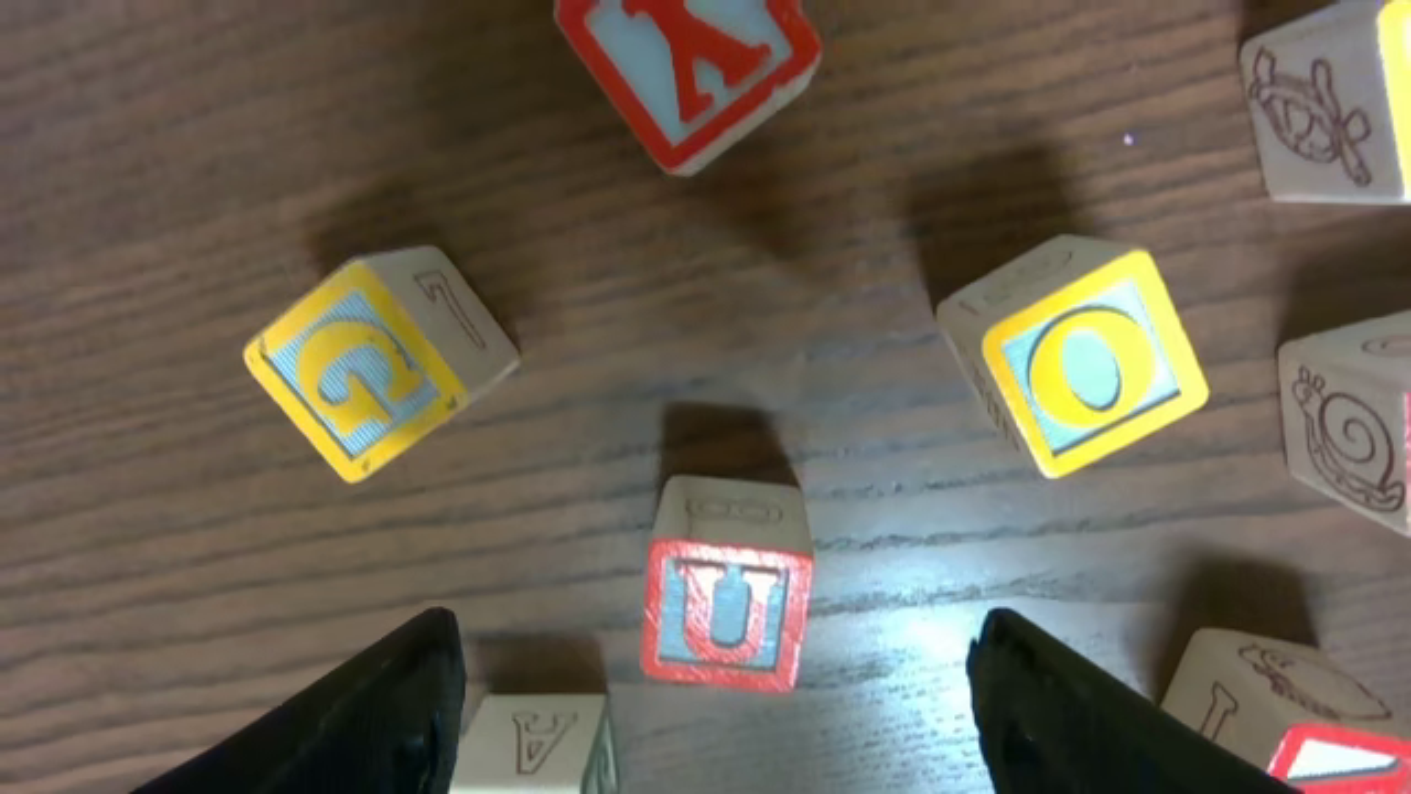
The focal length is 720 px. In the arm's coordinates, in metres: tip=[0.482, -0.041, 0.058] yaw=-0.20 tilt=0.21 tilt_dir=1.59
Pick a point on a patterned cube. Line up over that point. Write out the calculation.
Patterned cube: at (1326, 67)
Where the gripper would land: (715, 534)
Error right in the picture ~ 0.095 m
Error up in the picture ~ 0.080 m
Picture right, in the arm's axes = (cos(yaw), sin(yaw)) = (cos(-0.20), sin(-0.20)) = (0.980, -0.199)
Picture up, in the arm's axes = (-sin(yaw), cos(yaw)) = (0.199, 0.980)
Move = error right * picture right + error up * picture up = 0.095 * (0.980, -0.199) + 0.080 * (0.199, 0.980) = (0.109, 0.059) m
Goal = tip + move = (0.482, -0.041) + (0.109, 0.059) = (0.591, 0.018) m
Length of the move = sqrt(0.109**2 + 0.059**2) = 0.124 m
Lined up to begin with (within 0.02 m)? 0.124 >= 0.02, so no
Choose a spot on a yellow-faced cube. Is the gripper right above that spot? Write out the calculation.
Yellow-faced cube: at (389, 349)
Where the gripper would land: (715, 534)
Error right in the picture ~ -0.056 m
Error up in the picture ~ 0.034 m
Picture right, in the arm's axes = (cos(yaw), sin(yaw)) = (cos(-0.20), sin(-0.20)) = (0.980, -0.199)
Picture up, in the arm's axes = (-sin(yaw), cos(yaw)) = (0.199, 0.980)
Move = error right * picture right + error up * picture up = -0.056 * (0.980, -0.199) + 0.034 * (0.199, 0.980) = (-0.048, 0.044) m
Goal = tip + move = (0.482, -0.041) + (-0.048, 0.044) = (0.434, 0.003) m
Length of the move = sqrt((-0.048)**2 + 0.044**2) = 0.065 m
Lined up (within 0.02 m)? 0.065 >= 0.02, so no
